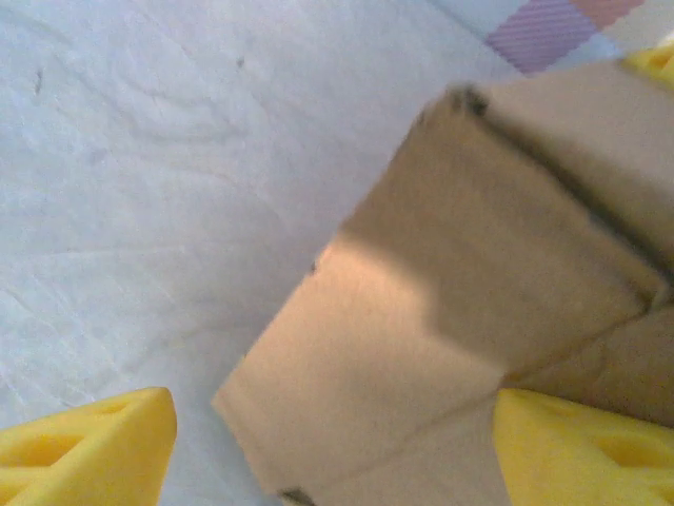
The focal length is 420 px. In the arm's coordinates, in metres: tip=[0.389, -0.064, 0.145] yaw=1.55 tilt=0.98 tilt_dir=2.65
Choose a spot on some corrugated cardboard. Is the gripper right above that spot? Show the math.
Corrugated cardboard: at (471, 278)
Where the gripper would land: (181, 415)
Offset right in the image: about 0.010 m
Offset up in the image: about 0.024 m
Image right, in the arm's axes = (cos(yaw), sin(yaw)) = (cos(1.55), sin(1.55)) = (0.021, 1.000)
Image up, in the arm's axes = (-sin(yaw), cos(yaw)) = (-1.000, 0.021)
Move = offset right * image right + offset up * image up = 0.010 * (0.021, 1.000) + 0.024 * (-1.000, 0.021) = (-0.024, 0.011) m
New position = tip + move = (0.389, -0.064) + (-0.024, 0.011) = (0.365, -0.053) m
Distance to move = sqrt((-0.024)^2 + 0.011^2) = 0.026 m
Lined up (within 0.02 m)? 0.026 >= 0.02, so no
